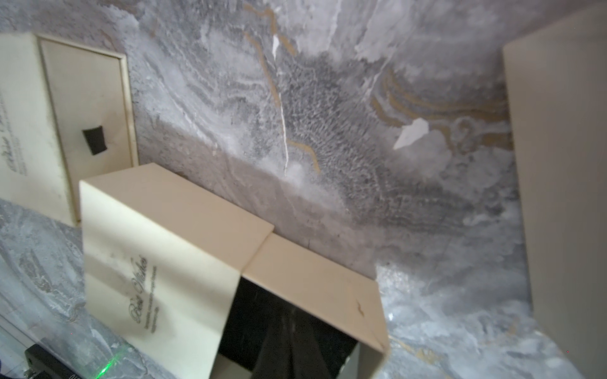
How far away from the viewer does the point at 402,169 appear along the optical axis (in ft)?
0.272

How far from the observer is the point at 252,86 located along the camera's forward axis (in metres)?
0.094

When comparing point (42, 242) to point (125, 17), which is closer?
point (125, 17)

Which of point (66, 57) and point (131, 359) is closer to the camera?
point (66, 57)

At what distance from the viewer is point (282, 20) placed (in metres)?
0.083

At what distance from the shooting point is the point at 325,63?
8.2 cm

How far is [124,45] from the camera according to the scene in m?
0.111

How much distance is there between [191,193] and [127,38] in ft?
0.267

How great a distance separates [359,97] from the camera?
0.267 ft

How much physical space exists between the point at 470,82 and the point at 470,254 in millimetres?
59

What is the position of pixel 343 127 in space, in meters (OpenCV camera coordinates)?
(0.021, -0.022, 0.086)

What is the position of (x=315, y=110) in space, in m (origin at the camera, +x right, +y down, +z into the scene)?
(0.010, -0.030, 0.088)

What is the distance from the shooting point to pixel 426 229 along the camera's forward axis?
3.37 inches

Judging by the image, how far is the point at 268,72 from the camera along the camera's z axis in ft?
0.296

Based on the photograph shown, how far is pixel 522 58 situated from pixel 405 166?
0.141 ft

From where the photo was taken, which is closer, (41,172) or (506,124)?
(506,124)

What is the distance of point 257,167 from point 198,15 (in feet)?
0.220
